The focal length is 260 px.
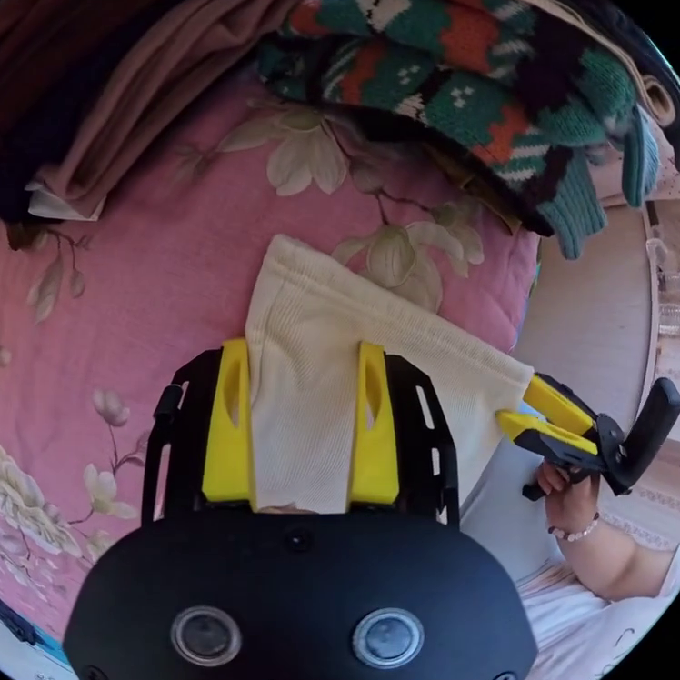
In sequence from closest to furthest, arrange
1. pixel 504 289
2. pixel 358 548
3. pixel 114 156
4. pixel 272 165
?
pixel 358 548, pixel 114 156, pixel 272 165, pixel 504 289

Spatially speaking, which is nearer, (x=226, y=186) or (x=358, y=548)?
(x=358, y=548)

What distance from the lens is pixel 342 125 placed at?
176 mm

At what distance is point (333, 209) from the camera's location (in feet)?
0.59

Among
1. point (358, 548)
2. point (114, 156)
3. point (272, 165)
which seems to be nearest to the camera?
point (358, 548)

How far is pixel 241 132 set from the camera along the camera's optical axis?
0.15 metres

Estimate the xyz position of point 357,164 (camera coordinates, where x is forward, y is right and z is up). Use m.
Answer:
(0.184, 0.018, 0.145)

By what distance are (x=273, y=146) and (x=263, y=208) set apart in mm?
56

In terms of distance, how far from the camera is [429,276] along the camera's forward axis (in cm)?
21.0

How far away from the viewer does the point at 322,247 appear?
18.1 cm

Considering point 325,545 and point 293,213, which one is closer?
point 325,545

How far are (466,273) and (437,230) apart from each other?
4.8cm

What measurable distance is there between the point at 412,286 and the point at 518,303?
0.15 meters

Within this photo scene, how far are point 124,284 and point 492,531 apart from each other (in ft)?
1.67

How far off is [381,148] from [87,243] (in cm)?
25.8

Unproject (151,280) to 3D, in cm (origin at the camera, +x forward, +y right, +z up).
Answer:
(14.6, -13.1, 4.3)

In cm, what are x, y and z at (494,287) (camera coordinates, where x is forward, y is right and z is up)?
(23.3, 15.7, 5.2)

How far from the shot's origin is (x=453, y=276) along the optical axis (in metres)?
0.22

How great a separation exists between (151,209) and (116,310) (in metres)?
0.08

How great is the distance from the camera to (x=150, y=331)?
14.8 centimetres

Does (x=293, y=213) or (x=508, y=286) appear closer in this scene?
(x=293, y=213)

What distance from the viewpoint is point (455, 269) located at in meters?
0.22

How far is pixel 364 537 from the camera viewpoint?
4.7 cm
